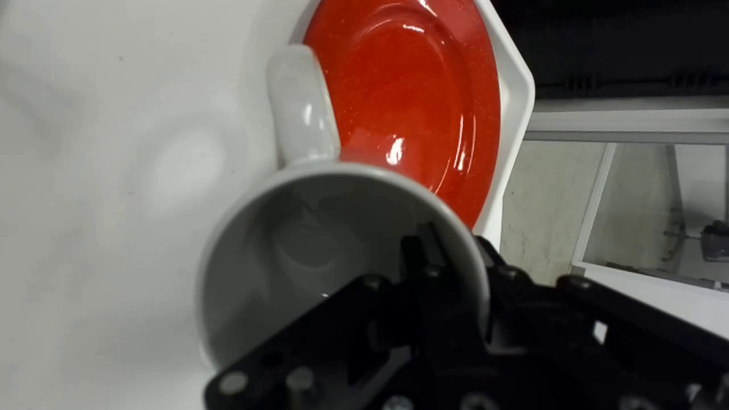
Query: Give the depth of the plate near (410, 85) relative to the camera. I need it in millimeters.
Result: Its depth is about 342 mm.
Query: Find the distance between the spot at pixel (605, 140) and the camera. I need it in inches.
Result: Approximately 64.9 in.
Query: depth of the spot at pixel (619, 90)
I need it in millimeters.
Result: Close to 1422 mm.
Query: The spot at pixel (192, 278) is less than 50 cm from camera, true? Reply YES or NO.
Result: YES
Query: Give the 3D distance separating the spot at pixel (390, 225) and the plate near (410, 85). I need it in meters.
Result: My estimate is 0.190 m.
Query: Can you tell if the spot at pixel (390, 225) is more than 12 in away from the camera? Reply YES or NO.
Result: NO
